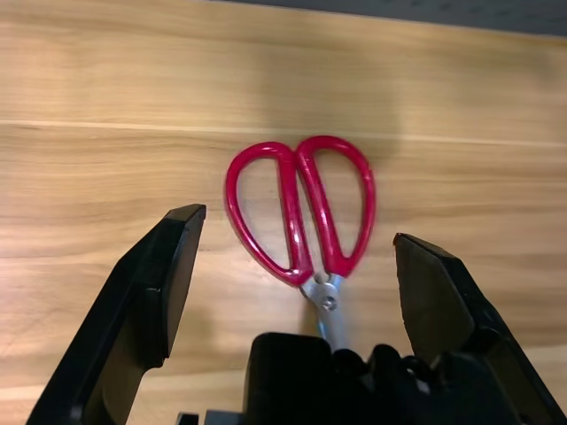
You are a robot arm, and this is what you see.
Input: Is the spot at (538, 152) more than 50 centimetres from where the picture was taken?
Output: No.
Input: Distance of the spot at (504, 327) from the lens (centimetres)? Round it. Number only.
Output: 7
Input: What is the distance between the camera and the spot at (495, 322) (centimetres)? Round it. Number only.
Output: 8
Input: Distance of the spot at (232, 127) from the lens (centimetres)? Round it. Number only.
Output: 22
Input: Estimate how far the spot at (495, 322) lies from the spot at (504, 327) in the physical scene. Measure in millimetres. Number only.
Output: 2
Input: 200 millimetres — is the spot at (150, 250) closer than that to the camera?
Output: Yes.
